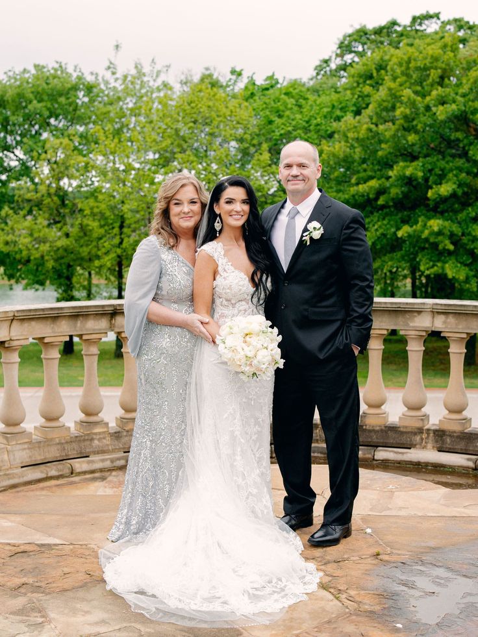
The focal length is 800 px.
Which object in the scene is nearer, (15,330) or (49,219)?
(15,330)

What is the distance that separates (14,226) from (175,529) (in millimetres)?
27961

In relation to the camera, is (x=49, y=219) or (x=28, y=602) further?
(x=49, y=219)

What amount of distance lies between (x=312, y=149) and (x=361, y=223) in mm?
521

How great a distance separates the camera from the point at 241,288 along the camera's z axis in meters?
4.67

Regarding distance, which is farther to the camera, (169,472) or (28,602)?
(169,472)

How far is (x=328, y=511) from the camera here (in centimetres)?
482

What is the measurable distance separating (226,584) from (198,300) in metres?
1.61

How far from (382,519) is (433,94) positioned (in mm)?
19221

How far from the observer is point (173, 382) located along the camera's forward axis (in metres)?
4.85

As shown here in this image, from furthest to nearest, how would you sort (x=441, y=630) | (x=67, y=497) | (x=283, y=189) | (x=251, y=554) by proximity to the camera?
(x=283, y=189) → (x=67, y=497) → (x=251, y=554) → (x=441, y=630)

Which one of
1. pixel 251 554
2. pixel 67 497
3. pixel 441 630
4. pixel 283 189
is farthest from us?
pixel 283 189

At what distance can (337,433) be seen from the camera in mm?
4828

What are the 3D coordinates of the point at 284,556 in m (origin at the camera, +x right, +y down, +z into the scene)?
(0.24, 1.25, 4.22)

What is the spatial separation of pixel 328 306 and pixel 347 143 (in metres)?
21.2

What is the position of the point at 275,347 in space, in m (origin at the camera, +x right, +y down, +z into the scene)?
(0.21, 0.16, 4.50)

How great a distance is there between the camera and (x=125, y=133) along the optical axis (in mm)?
33000

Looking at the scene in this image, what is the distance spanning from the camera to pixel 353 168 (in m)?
25.2

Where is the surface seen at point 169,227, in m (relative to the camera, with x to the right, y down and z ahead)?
(-0.43, -0.55, 4.90)

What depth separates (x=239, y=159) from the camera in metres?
29.2

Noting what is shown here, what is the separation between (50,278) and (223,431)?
91.8 ft

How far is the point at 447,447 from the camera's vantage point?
21.2 feet

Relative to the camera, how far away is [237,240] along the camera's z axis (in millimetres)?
4766
